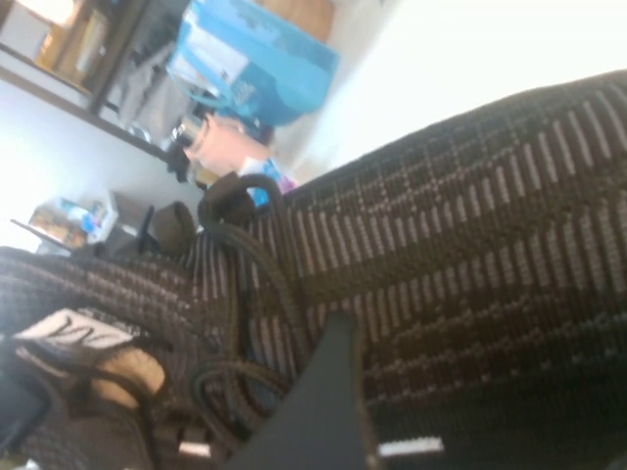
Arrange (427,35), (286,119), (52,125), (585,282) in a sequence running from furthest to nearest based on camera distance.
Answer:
(52,125) > (286,119) > (427,35) > (585,282)

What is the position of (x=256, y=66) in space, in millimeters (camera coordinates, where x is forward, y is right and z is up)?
(1053, -87, 313)

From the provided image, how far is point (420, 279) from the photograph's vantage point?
13.7 centimetres

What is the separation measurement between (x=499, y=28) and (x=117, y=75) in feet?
3.487

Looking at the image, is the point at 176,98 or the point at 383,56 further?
the point at 176,98

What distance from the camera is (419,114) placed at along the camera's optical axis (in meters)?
0.855

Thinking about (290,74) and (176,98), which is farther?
(176,98)

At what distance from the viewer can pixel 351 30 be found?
123.4 cm

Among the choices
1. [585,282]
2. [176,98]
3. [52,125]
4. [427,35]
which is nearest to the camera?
[585,282]

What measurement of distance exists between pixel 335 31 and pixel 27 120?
1.605 m

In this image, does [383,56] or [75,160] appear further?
[75,160]

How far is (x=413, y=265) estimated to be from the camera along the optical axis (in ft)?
0.453

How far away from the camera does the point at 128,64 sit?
5.249ft

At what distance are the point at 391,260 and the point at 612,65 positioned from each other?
0.560m

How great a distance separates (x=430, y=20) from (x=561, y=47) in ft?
1.088

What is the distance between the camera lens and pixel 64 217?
260.7 centimetres

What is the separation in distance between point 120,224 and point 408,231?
8.687 ft

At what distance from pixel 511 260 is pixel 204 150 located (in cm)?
99.8

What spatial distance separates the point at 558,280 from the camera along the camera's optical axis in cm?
12.5

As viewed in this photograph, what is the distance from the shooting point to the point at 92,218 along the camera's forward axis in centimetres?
263.2

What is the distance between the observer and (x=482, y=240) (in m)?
0.131

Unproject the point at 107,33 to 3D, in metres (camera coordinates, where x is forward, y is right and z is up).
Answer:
(1.578, -0.525, 0.553)

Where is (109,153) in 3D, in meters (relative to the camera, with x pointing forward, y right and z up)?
(2.542, -0.840, 0.380)
